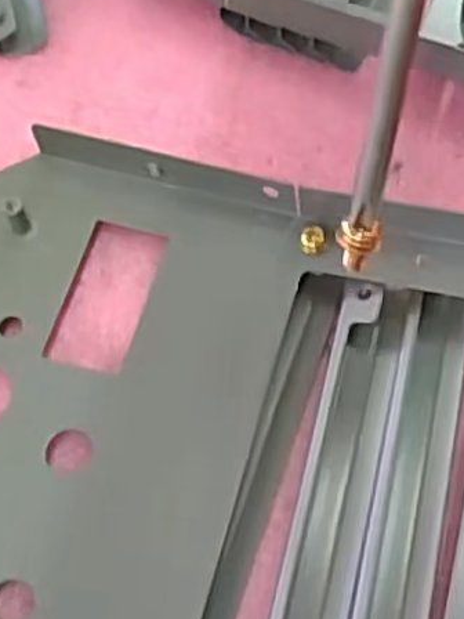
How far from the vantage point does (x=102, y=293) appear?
24.9 cm

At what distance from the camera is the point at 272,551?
0.226m

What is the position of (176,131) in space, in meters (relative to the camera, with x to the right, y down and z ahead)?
(-0.016, -0.051, 0.268)

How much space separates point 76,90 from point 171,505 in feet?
0.404

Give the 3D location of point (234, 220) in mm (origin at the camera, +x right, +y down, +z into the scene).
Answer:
(1, -24, 247)

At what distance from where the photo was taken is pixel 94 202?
0.822 ft

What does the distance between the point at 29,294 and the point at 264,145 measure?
7.7 cm

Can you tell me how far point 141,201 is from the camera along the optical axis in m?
0.250

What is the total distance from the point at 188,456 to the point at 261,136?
94 millimetres

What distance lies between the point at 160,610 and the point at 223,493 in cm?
2.9

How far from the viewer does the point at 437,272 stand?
0.759 ft

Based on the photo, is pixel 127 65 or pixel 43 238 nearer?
pixel 43 238

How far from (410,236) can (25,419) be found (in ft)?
0.341

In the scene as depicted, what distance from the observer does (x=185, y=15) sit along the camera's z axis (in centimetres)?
28.2

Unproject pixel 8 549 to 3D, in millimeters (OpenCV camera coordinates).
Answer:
(-49, 52, 218)

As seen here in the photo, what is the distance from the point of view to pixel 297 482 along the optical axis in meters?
0.231

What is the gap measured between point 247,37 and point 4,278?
0.334 ft

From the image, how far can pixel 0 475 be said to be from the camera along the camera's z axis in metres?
0.224

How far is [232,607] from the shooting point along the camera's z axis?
0.220 meters
